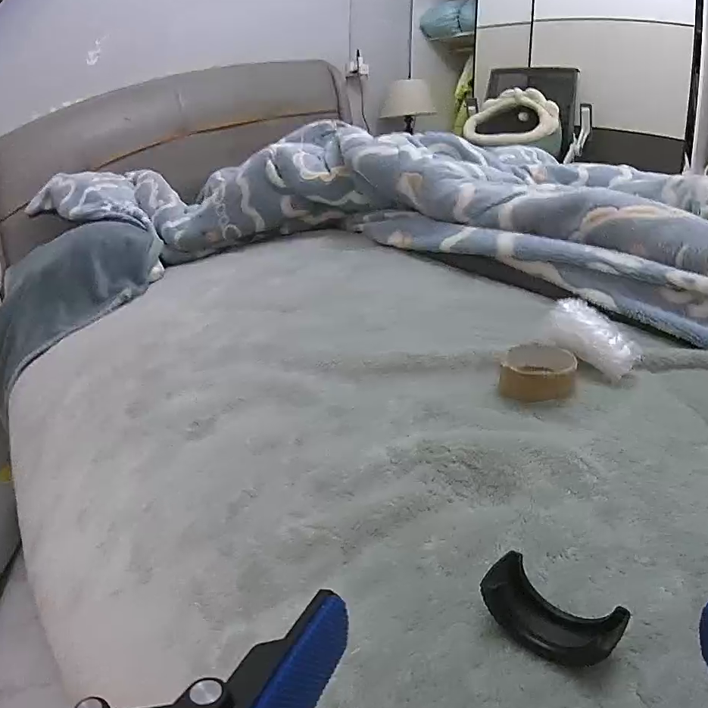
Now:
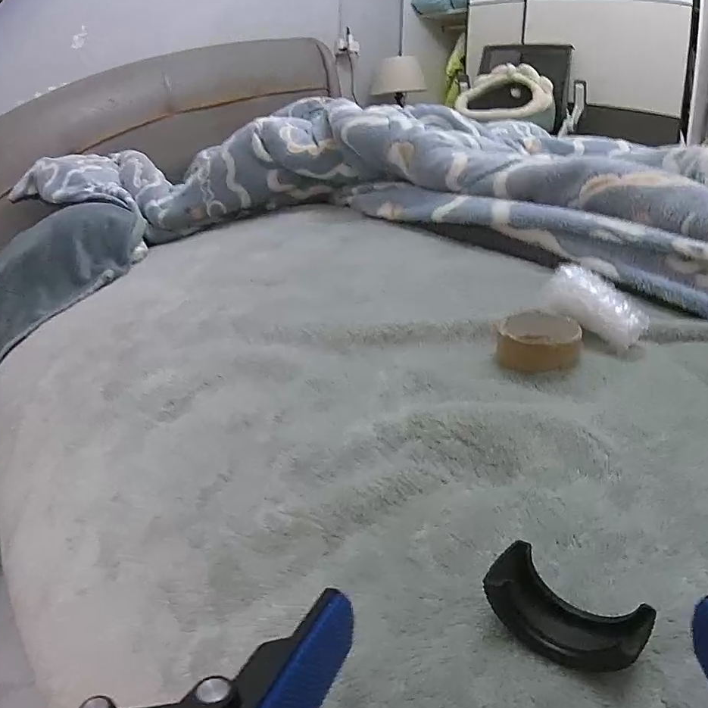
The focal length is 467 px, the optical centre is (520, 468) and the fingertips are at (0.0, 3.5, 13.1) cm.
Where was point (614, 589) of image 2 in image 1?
[597, 595]
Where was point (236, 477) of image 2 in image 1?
[262, 493]
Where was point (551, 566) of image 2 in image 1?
[541, 574]
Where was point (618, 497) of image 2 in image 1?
[605, 516]
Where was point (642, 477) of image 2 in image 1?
[628, 498]
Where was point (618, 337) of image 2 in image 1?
[612, 368]
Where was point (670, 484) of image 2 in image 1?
[654, 504]
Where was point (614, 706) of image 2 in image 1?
[593, 697]
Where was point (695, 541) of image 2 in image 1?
[673, 554]
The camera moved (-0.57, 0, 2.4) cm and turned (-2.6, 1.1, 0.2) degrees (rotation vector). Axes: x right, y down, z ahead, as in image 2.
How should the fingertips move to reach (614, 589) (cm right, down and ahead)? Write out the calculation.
Same point in image 1: (597, 595)
Lens distortion: small
Corrected for the turn = (597, 595) rotated by (2.6, -1.1, -0.2) degrees = (587, 572)
Disparity in x = 587 - 614 = -27 px
Pixels from centre = 587 - 520 = 67 px
Depth = (focal length × move right - pixels from centre × move ahead) / disparity = (467 × (-0.57) - 67 × 2.4) / (-27) = (-266.19 - 160.8) / (-27) = -426.99 / (-27) = 15.8 cm
Right of the camera ≈ 3.3 cm
Down from the camera ≈ 4.3 cm
Offset = (right, down, depth) - fingertips = (3.3, 4.3, 15.8) - (0.0, 3.5, 13.1) = (3.3, 0.8, 2.7) cm
Between the fingers? no
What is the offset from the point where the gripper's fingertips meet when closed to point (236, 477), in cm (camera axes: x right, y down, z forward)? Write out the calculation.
Same point in image 1: (262, 493)
Lens distortion: too large to triangulate
Estimated depth ≈ 19.2 cm
Right of the camera ≈ -13.5 cm
Down from the camera ≈ 0.4 cm
Offset = (right, down, depth) - fingertips = (-13.5, 0.4, 19.2) - (0.0, 3.5, 13.1) = (-13.5, -3.1, 6.1) cm
Between the fingers? no
